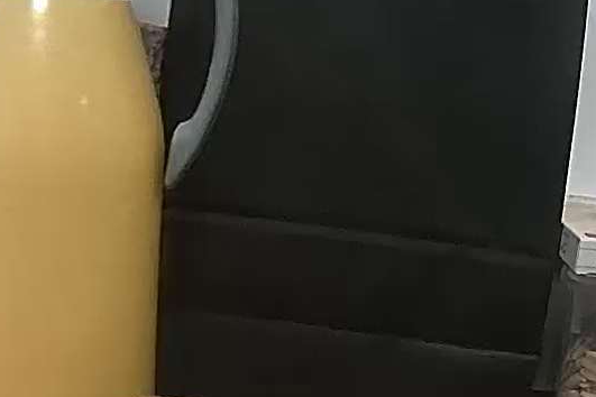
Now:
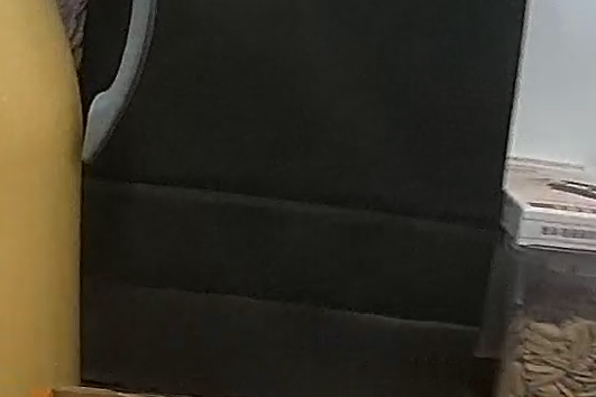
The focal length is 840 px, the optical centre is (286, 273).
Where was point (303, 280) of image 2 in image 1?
[369, 308]
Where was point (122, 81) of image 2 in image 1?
[205, 111]
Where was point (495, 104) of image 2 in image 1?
[553, 140]
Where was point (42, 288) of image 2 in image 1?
[123, 306]
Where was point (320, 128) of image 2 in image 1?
[387, 162]
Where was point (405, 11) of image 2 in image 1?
[468, 51]
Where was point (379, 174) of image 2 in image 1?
[443, 207]
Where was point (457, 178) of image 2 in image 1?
[517, 211]
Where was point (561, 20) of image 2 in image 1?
out of view
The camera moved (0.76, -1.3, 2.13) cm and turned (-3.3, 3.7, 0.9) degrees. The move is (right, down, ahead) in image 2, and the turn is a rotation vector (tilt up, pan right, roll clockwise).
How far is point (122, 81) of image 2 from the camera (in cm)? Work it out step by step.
Match in image 1: (205, 111)
Lens distortion: too large to triangulate
Depth: about 36.2 cm
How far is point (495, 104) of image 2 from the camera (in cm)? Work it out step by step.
Match in image 1: (553, 140)
Lens distortion: too large to triangulate
Depth: about 45.1 cm
